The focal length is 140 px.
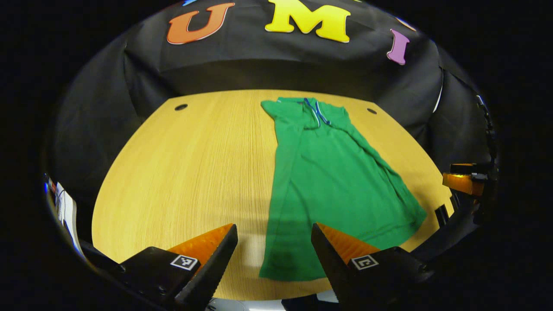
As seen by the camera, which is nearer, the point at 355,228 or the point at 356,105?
the point at 355,228

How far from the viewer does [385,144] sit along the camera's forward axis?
0.334m

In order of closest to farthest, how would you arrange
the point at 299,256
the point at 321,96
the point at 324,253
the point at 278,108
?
the point at 324,253
the point at 299,256
the point at 278,108
the point at 321,96

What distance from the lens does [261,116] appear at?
0.393 metres

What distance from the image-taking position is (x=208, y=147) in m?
0.295

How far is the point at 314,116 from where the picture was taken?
0.382 metres

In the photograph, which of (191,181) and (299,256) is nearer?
(299,256)

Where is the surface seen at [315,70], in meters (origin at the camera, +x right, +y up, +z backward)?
(0.171, 0.427, -0.466)

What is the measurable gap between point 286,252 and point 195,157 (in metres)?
0.276

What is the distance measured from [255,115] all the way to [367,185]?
1.193 feet

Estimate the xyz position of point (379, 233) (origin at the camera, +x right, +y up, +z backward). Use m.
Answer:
(0.201, -0.168, -0.170)

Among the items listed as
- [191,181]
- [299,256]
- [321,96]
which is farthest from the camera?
[321,96]

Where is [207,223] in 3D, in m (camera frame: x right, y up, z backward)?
(-0.113, -0.124, -0.185)

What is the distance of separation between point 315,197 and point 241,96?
48.6 cm

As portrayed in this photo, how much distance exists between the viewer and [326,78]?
50.0 cm

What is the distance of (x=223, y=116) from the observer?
387 millimetres

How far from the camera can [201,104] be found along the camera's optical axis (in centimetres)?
44.3

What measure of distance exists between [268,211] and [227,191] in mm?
82

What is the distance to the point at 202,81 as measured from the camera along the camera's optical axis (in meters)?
0.451

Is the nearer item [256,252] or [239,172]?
[256,252]

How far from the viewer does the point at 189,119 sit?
1.227 ft

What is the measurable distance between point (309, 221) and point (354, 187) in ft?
0.405

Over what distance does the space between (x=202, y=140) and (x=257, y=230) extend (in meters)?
0.267
